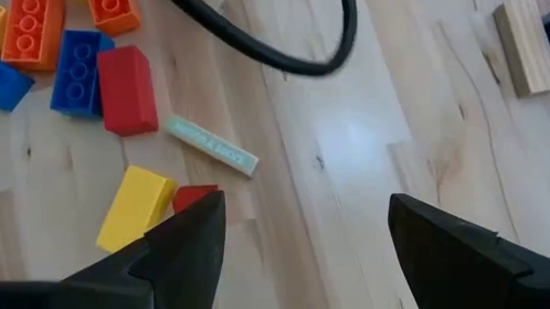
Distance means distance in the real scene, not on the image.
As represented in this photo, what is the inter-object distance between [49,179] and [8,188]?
0.109ft

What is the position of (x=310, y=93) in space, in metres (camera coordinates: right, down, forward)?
(0.028, -0.049, 0.284)

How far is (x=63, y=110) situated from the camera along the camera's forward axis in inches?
10.49

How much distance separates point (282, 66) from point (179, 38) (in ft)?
0.291

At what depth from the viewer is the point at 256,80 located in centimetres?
28.7

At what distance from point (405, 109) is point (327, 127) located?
63 millimetres

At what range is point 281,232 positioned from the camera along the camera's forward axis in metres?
0.270

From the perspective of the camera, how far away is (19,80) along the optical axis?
27.7 centimetres

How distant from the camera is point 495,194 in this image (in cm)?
26.7

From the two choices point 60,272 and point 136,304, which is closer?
point 136,304

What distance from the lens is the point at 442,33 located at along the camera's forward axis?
0.286 meters

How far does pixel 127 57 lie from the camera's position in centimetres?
26.2

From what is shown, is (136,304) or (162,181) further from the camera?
(162,181)

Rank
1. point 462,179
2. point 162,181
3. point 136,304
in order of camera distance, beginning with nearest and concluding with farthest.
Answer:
point 136,304
point 162,181
point 462,179

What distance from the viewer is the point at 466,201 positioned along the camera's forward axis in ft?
0.878

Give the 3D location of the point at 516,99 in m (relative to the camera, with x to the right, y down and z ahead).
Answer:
(0.188, -0.043, 0.276)

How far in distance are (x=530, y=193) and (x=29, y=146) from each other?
39.1 cm

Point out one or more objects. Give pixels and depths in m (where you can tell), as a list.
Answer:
- tan block (526, 44): 0.267 m
- black cable (284, 59)
